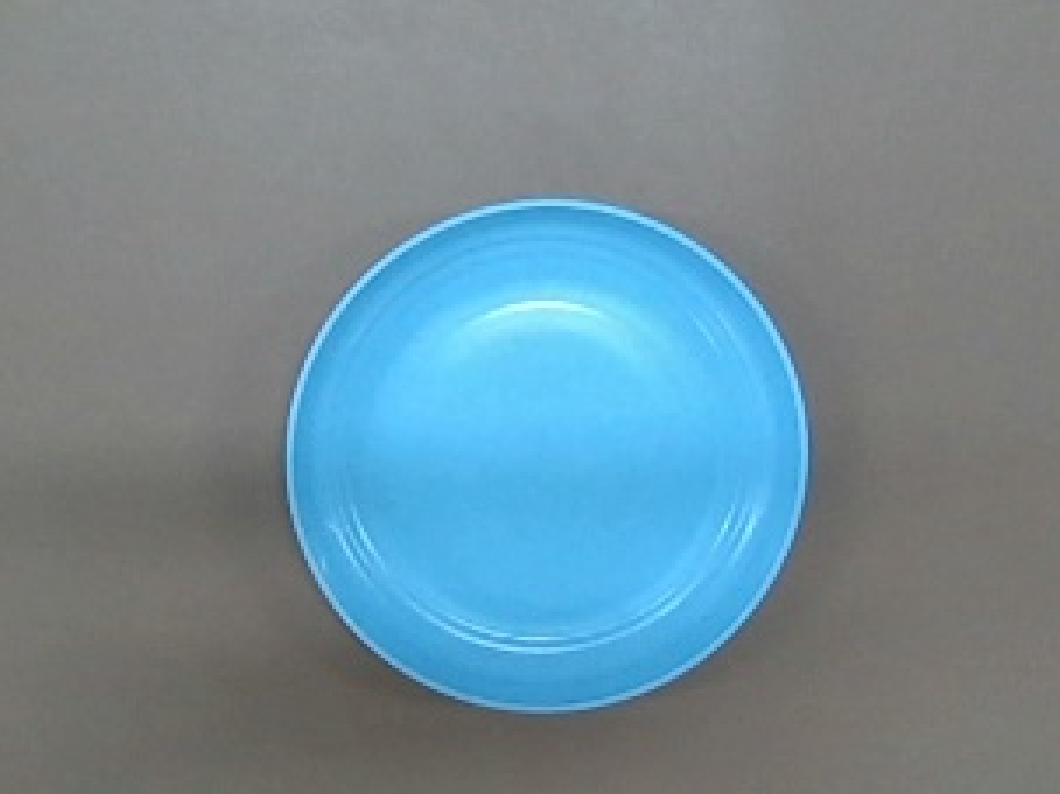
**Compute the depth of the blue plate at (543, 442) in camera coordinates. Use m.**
0.532m

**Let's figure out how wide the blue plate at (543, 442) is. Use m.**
0.196m

